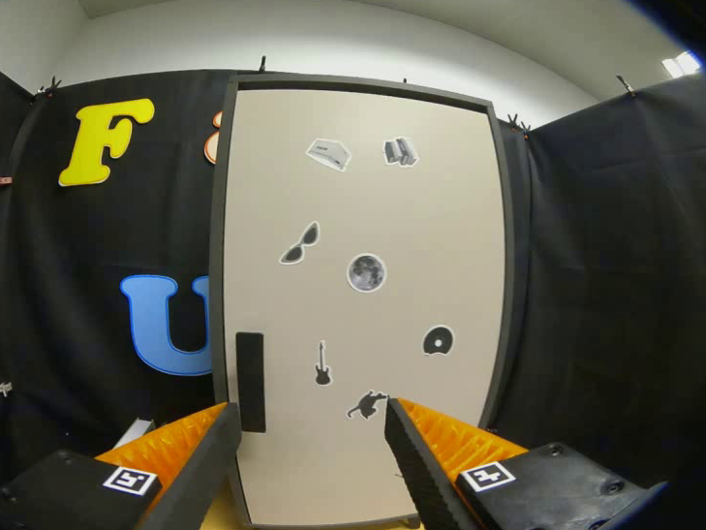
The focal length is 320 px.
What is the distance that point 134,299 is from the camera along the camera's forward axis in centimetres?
73.9

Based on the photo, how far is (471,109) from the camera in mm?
380

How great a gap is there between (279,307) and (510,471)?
0.295 m

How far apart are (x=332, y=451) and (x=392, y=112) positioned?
499 mm

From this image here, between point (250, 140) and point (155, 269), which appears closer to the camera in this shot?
point (250, 140)

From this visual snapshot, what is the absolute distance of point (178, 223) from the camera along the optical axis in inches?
30.69

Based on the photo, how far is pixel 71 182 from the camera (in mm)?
677

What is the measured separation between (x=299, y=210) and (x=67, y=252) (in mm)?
892

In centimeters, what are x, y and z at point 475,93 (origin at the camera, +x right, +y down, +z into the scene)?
(57.8, -87.7, 116.0)

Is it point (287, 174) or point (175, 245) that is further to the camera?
point (175, 245)

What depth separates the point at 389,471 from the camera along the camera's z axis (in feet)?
1.161

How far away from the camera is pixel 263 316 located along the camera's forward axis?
329mm

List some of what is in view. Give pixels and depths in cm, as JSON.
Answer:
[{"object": "disc", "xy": [437, 339], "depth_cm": 36.3}, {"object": "handle", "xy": [250, 381], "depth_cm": 32.0}, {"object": "cabinet", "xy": [363, 297], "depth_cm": 34.9}, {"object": "guitar", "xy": [321, 367], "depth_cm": 33.9}]

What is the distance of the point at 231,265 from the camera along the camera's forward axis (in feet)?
1.065

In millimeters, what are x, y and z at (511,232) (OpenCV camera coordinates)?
(214, -50, 386)

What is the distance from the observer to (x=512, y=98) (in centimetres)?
121.4

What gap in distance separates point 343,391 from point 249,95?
1.416ft
